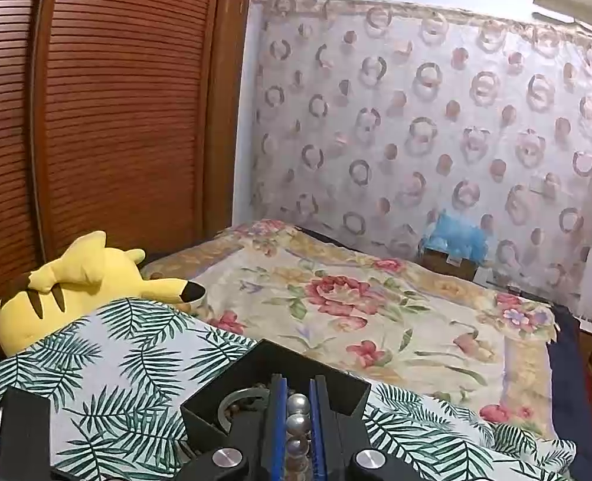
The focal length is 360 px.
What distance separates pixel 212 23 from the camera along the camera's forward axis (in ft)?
4.079

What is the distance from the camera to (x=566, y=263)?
1.618 meters

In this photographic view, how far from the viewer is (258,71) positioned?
225.9 centimetres

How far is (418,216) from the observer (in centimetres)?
204.3

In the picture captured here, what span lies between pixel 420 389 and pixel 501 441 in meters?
0.259

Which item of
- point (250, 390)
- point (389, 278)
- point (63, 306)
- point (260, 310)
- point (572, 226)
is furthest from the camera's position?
point (572, 226)

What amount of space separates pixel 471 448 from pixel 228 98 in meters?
2.324

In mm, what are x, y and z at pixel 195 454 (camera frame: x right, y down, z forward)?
(-96, 196, 288)

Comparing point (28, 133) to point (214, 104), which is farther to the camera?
point (214, 104)

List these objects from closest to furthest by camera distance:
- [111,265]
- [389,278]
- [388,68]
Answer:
[111,265] → [389,278] → [388,68]

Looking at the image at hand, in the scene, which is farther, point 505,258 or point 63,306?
point 505,258

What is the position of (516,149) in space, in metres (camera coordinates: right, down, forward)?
(1.180, -0.542, 1.674)

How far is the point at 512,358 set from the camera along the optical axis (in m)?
0.910

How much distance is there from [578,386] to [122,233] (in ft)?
5.148

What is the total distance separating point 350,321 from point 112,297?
0.664 m

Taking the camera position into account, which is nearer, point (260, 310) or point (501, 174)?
point (260, 310)

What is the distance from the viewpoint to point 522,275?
5.801 feet

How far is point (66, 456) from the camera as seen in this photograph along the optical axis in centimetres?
25.5

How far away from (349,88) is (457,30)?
744 mm

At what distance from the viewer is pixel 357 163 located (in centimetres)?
212.4

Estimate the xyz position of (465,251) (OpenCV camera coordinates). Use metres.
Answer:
(0.926, 0.034, 1.847)

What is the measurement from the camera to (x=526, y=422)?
2.171 ft

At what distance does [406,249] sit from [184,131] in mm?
1430
